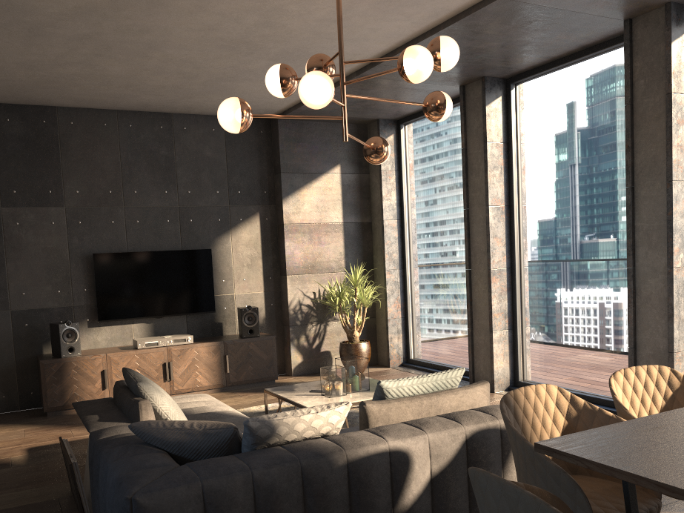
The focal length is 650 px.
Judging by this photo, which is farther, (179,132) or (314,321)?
(314,321)

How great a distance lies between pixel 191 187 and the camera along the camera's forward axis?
24.3 ft

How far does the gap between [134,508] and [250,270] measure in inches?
215

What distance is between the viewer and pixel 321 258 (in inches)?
312

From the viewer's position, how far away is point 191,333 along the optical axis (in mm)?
7361

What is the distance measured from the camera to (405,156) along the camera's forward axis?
26.3 ft

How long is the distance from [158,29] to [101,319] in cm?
330

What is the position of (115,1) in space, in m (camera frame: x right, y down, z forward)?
(-1.42, -1.59, 4.24)

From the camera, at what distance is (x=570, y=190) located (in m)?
5.78

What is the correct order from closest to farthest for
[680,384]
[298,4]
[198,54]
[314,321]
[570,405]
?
[570,405] → [680,384] → [298,4] → [198,54] → [314,321]

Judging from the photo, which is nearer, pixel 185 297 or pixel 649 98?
pixel 649 98

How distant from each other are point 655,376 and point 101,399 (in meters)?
3.14

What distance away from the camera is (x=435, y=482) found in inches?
115

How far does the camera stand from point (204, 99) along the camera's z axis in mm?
6831

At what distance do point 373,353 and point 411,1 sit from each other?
4755 millimetres

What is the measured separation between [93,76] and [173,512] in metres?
4.56

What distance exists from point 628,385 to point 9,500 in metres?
3.61

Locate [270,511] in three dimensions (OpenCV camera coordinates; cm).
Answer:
(-29, 101, 252)

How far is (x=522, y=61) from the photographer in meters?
5.86

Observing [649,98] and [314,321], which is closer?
[649,98]

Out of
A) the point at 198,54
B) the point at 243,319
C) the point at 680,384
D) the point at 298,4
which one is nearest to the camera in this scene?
the point at 680,384

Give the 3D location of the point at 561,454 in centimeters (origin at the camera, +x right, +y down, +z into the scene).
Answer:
(67, 61, 197)

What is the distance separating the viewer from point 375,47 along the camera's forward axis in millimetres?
5430
